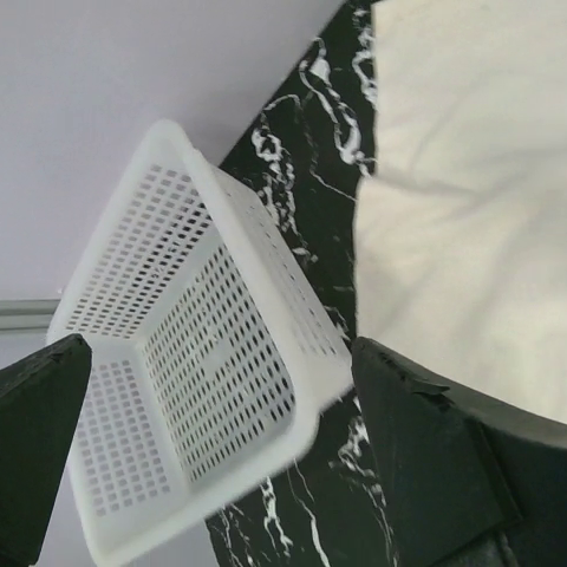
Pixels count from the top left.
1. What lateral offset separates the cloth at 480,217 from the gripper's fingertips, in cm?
14.8 cm to the right
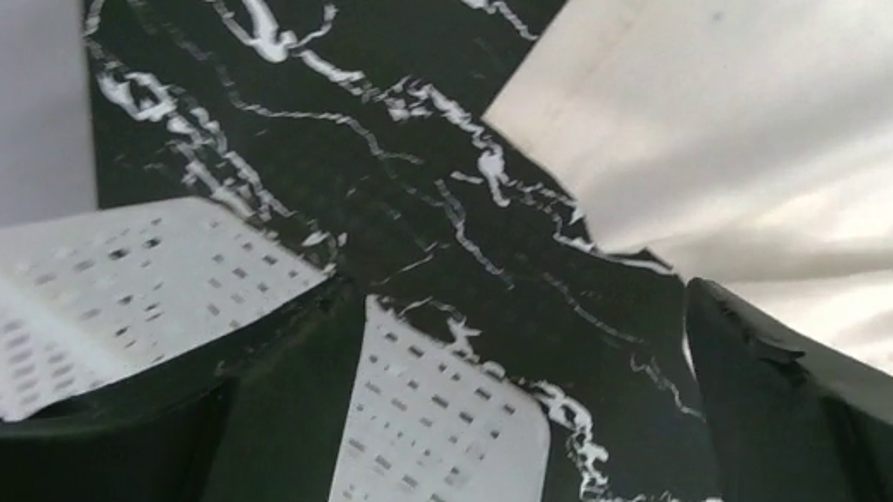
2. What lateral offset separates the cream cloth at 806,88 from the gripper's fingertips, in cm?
7.2 cm to the right
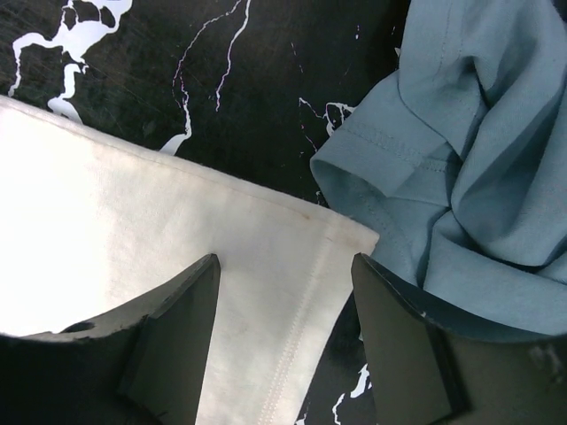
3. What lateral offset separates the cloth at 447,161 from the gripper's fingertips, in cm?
7.8 cm to the right
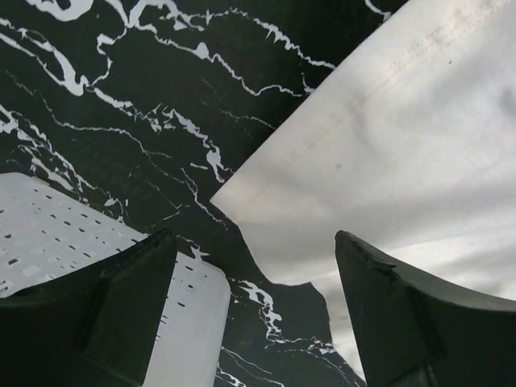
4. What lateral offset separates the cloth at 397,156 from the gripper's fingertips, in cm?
6.4 cm to the right
